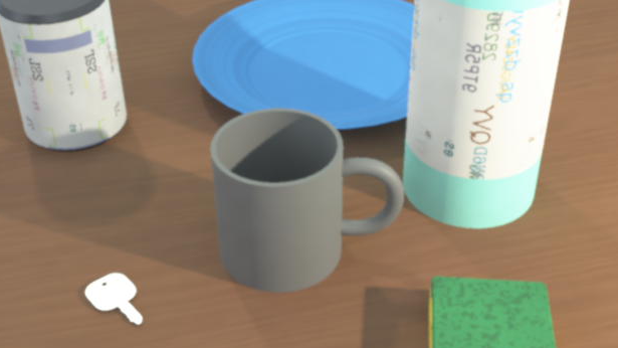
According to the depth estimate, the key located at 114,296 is 0.54 m from the camera.
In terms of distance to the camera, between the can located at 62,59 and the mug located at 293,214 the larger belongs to the can.
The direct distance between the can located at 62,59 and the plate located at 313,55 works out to 0.22 m.
